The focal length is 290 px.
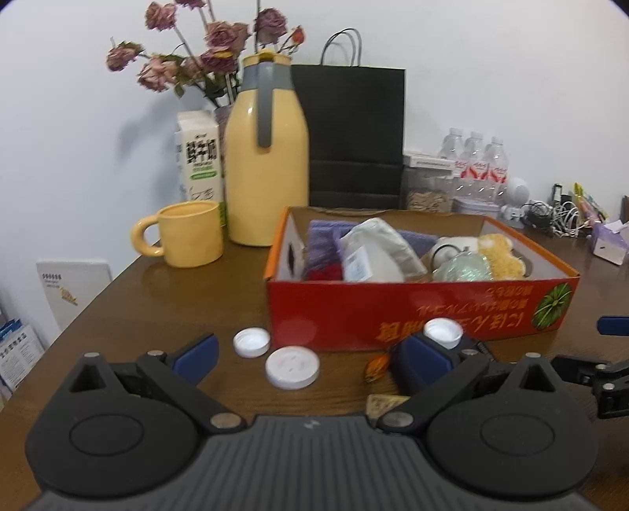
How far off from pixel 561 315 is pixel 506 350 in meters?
0.092

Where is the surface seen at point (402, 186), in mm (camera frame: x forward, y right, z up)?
(574, 186, 157)

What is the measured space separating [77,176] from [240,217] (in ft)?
2.115

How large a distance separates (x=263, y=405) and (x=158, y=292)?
215mm

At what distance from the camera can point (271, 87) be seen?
0.331m

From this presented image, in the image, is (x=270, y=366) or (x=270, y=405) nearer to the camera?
(x=270, y=405)

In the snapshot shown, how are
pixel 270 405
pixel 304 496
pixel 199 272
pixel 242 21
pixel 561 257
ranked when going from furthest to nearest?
pixel 242 21, pixel 561 257, pixel 199 272, pixel 270 405, pixel 304 496

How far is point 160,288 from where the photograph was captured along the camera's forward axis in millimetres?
331

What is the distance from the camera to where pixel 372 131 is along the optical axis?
20.29 inches

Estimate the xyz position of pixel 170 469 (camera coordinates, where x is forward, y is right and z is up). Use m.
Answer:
(0.040, -0.026, -0.039)

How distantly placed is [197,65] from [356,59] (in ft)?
1.142

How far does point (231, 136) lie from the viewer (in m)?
0.403

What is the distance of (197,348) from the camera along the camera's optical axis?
0.115m

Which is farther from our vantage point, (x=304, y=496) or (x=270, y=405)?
(x=270, y=405)

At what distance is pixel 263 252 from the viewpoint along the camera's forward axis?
439 millimetres

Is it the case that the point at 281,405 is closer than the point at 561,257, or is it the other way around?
the point at 281,405

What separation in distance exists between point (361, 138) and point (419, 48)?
31.1 cm

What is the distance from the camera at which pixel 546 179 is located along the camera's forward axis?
0.642 metres

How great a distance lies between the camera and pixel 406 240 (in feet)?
0.979

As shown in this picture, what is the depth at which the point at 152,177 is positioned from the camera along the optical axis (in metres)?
0.652

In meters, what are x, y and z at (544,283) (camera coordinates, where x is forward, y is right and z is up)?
(0.212, 0.219, -0.020)

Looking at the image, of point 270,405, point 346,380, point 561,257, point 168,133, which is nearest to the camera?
point 270,405

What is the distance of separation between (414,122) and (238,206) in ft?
1.513
